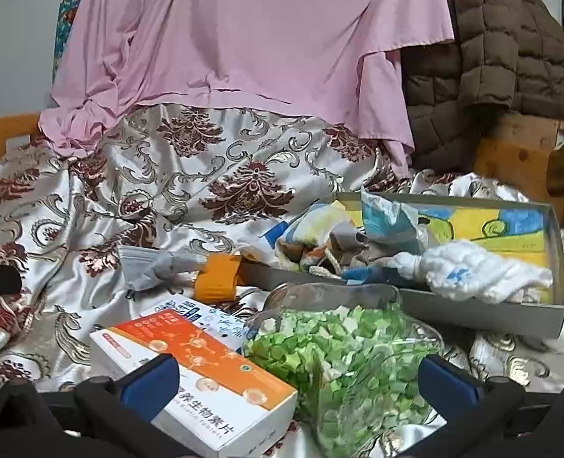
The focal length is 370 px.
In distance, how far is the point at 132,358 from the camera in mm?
212

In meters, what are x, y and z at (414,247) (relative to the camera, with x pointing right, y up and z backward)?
(0.136, -0.017, -0.369)

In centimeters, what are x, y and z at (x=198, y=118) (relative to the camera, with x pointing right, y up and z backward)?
(-19.5, 25.9, -83.3)

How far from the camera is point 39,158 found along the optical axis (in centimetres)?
64.8

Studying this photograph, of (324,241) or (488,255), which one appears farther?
(324,241)

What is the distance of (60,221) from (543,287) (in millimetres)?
589

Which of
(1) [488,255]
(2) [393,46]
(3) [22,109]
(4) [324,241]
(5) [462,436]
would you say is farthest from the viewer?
(3) [22,109]

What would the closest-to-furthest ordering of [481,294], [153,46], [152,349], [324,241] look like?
[152,349] → [481,294] → [324,241] → [153,46]

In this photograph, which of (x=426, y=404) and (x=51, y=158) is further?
(x=51, y=158)

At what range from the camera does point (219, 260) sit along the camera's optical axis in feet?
1.313

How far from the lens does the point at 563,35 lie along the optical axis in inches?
28.93

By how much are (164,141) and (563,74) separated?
983mm

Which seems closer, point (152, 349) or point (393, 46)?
point (152, 349)

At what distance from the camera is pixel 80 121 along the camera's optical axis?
85.8 centimetres

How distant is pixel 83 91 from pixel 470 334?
125.9 centimetres

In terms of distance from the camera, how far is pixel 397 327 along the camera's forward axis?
256 millimetres

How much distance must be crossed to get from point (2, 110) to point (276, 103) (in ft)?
3.729

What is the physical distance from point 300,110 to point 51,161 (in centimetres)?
60.0

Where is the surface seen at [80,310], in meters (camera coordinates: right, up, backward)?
(-0.197, -0.074, -0.321)

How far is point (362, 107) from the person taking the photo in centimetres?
87.8

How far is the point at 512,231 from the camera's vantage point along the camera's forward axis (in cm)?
43.3

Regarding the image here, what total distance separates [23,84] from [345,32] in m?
1.197

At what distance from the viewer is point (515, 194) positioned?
54.7 cm
